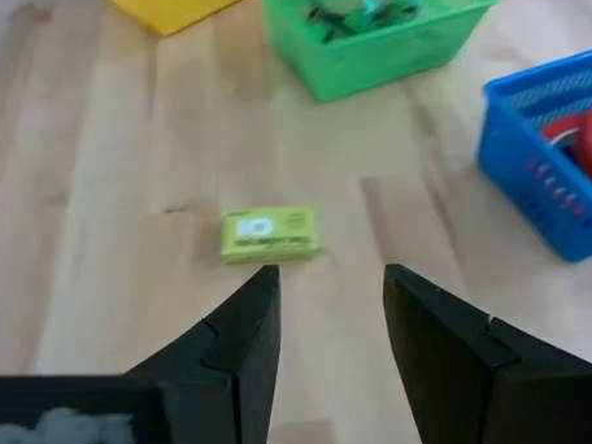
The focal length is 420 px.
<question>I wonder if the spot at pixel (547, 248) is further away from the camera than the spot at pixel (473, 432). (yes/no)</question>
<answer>Yes.</answer>
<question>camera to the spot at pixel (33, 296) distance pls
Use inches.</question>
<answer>About 8.7 inches.</answer>
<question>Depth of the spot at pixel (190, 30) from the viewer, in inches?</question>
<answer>About 14.0 inches.</answer>
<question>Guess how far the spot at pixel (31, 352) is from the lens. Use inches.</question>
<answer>About 8.1 inches.</answer>
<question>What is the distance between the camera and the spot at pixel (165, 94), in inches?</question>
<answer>About 12.2 inches.</answer>
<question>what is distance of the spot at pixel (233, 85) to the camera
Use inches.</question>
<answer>About 12.5 inches.</answer>
